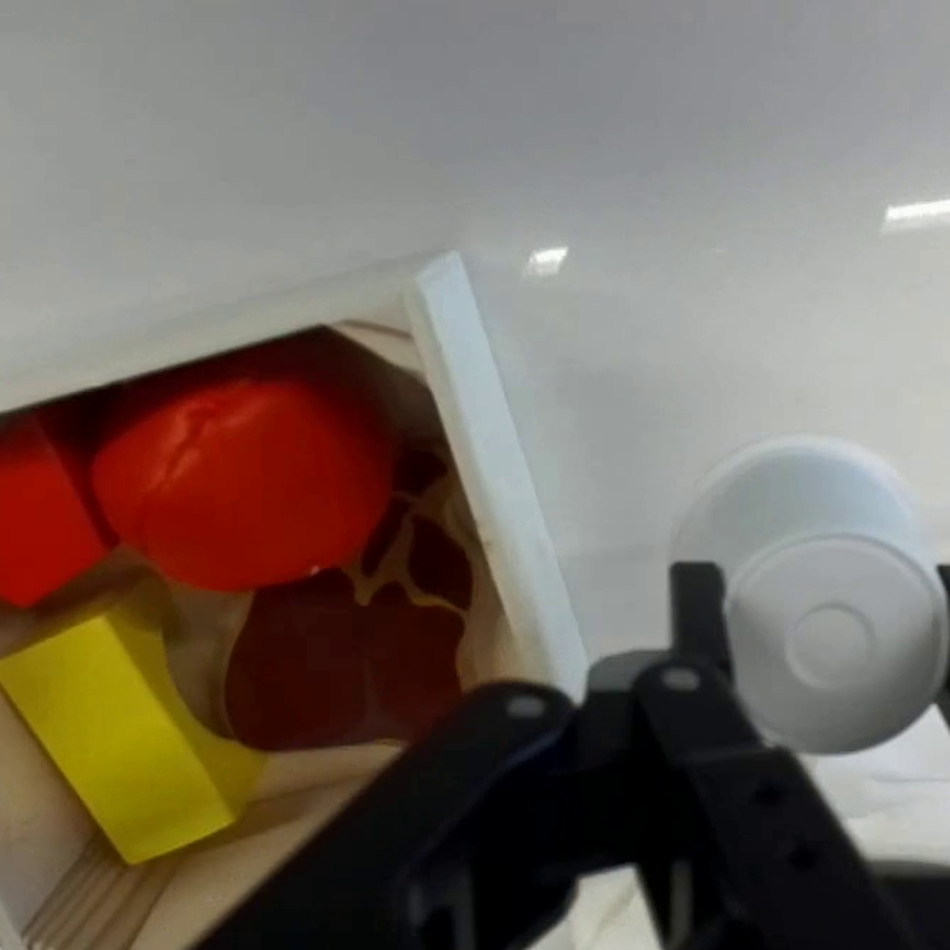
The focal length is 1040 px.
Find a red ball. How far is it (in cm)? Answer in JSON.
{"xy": [249, 449], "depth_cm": 20.7}
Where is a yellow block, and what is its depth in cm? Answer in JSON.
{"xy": [161, 776], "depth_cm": 24.2}
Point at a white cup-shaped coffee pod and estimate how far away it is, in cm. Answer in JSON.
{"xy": [804, 523], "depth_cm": 15.4}
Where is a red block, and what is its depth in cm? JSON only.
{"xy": [3, 523], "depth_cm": 21.2}
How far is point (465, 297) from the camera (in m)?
0.238
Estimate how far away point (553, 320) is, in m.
0.249
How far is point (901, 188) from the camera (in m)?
0.244
